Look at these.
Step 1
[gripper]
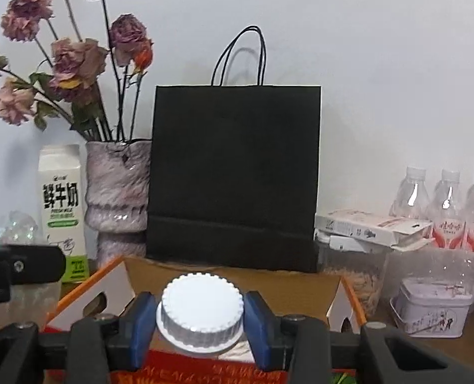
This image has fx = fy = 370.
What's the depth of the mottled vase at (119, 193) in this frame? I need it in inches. Approximately 22.4 inches.
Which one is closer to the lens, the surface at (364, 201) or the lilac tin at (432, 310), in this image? The lilac tin at (432, 310).
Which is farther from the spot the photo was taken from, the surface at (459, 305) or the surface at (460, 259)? The surface at (460, 259).
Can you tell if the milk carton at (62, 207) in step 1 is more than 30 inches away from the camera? No.
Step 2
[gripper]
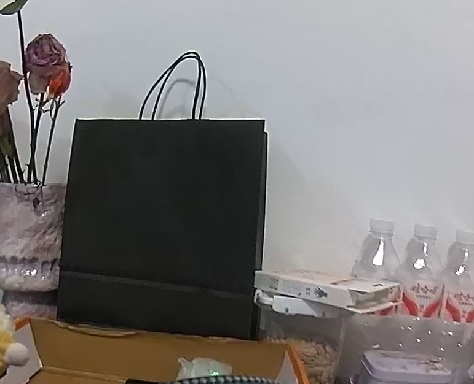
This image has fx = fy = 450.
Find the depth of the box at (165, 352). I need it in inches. Approximately 20.1 inches.
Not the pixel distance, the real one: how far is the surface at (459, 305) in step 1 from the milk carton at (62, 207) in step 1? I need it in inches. Approximately 24.9 inches.
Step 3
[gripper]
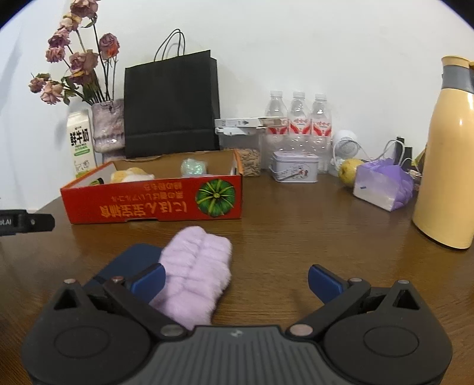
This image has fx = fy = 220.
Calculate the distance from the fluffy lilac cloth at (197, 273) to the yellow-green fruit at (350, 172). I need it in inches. Approximately 16.7 inches.
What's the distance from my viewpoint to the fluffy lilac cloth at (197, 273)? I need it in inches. Approximately 6.5 inches.
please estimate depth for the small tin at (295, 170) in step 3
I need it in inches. Approximately 19.6 inches.
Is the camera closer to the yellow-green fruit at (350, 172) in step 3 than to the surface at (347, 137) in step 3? Yes.
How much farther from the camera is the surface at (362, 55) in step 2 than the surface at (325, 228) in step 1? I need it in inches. 4.2 inches.
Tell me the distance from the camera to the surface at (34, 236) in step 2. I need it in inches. Approximately 22.2 inches.
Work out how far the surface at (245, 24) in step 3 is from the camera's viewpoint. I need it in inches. Approximately 18.1 inches.
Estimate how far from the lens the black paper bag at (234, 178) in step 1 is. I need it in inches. Approximately 20.9 inches.
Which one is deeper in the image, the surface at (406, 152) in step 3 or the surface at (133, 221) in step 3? The surface at (406, 152) in step 3.
